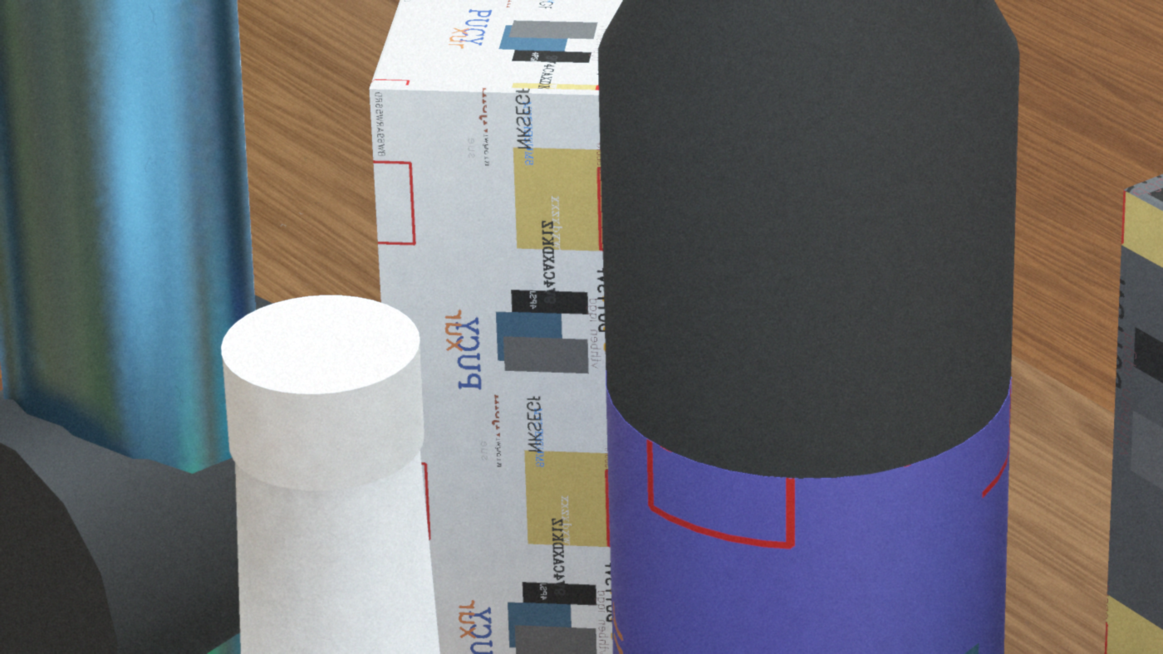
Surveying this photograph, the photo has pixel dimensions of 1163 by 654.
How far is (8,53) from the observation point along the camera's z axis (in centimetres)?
77.3

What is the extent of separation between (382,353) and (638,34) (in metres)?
0.243

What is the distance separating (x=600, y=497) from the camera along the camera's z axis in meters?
1.080

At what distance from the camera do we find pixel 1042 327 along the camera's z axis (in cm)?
307.6

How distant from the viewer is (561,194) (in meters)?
1.039

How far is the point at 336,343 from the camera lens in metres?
0.655

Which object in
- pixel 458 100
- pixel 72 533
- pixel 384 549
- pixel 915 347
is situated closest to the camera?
pixel 384 549

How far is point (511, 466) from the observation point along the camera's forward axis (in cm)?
107.8

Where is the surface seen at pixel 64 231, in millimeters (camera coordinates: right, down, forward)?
(-94, -17, 786)

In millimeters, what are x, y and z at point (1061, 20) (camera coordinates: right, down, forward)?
(391, -250, 3517)

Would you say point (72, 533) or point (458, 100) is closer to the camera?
point (72, 533)

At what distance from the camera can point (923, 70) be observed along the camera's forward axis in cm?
86.6

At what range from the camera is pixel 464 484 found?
1082 mm

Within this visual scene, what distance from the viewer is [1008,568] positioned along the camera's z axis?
115.3 centimetres

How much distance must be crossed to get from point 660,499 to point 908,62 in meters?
0.115

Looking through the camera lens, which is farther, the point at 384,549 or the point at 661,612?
the point at 661,612

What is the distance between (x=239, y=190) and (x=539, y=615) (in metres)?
0.318

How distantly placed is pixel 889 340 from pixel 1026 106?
99.14 inches

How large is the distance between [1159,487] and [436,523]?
18.7 centimetres

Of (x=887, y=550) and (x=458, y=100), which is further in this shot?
(x=458, y=100)

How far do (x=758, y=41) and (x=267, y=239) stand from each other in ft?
1.585

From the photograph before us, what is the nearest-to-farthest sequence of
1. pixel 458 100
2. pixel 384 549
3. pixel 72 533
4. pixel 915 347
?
pixel 384 549 → pixel 72 533 → pixel 915 347 → pixel 458 100

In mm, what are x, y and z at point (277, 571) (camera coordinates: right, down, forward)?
(-46, 37, 660)
